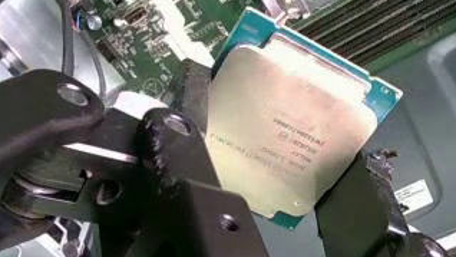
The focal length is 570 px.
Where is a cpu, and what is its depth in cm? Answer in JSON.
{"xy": [290, 131], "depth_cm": 14.5}
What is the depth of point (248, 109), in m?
0.14
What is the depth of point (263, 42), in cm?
14.6
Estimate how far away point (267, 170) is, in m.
0.15
